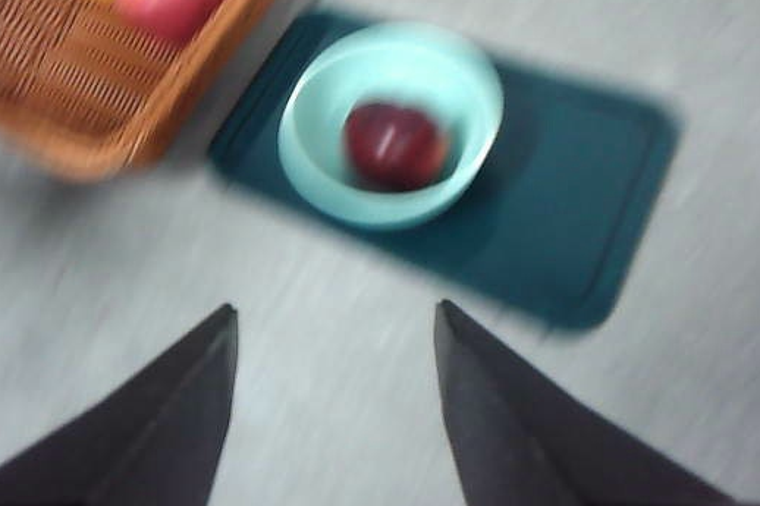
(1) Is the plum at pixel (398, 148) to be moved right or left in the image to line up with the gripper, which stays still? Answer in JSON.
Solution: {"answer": "left"}
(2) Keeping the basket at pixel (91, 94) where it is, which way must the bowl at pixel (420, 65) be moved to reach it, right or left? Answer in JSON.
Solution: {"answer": "left"}
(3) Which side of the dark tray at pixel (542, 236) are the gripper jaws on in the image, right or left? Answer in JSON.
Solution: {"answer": "left"}
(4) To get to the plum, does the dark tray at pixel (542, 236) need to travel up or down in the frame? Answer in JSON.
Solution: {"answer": "up"}
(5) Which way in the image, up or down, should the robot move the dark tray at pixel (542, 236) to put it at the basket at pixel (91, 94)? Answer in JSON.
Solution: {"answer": "up"}
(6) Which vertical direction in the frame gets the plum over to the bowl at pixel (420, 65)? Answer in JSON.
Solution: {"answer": "up"}
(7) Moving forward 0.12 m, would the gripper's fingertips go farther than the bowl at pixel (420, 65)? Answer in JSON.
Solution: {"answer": false}
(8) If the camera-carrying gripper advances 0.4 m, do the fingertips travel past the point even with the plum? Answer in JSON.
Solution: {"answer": true}
